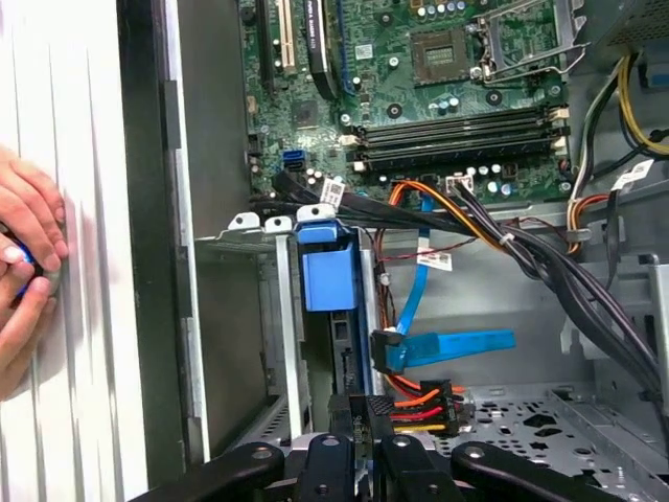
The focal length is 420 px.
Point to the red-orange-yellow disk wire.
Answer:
(419, 402)

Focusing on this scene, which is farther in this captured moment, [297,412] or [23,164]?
[23,164]

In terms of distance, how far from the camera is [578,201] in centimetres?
28.5

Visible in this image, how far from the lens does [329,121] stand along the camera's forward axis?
331 mm

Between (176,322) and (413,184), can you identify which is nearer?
(176,322)

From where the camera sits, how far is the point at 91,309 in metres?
0.380

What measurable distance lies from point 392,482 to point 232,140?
0.808ft

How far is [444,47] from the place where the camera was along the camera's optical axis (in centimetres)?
31.7

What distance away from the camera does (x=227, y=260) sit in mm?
285

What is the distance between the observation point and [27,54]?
396 millimetres

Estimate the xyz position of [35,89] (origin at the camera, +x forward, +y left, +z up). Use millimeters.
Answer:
(395, 286, 160)

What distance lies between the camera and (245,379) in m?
0.287

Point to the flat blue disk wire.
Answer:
(459, 343)

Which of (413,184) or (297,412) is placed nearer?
(297,412)

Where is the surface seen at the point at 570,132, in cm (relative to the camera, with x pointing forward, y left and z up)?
(28.6, -16.6, 8.6)

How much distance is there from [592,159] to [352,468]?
0.969 ft

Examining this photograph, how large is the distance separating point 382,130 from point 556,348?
21.5cm

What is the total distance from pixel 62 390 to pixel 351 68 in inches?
15.24

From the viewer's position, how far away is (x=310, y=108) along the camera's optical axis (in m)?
0.333
